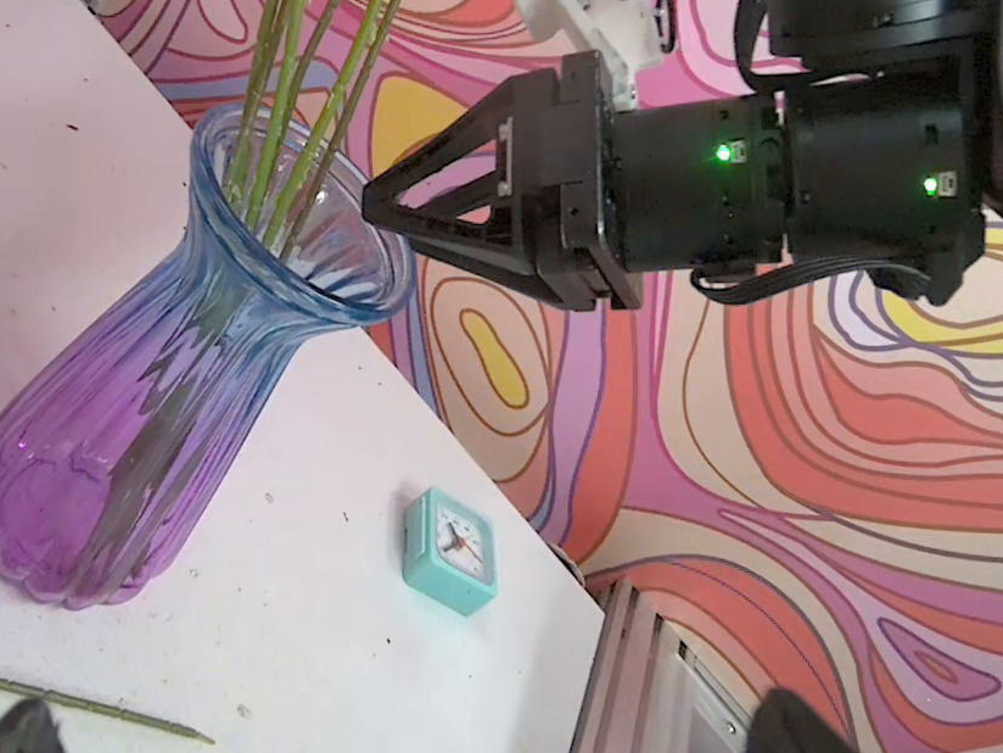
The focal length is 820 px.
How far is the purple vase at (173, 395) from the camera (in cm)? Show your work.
True size ~ 22.8 cm
Edge pixels: (33, 596), (341, 157)
Apparent size = sqrt((341 - 33)**2 + (596 - 157)**2) = 536 px
Distance = focal length * true size / apparent size = 820 * 22.8 / 536 = 34.9 cm
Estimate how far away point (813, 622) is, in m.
0.668
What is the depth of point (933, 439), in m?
0.598
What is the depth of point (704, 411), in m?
0.659
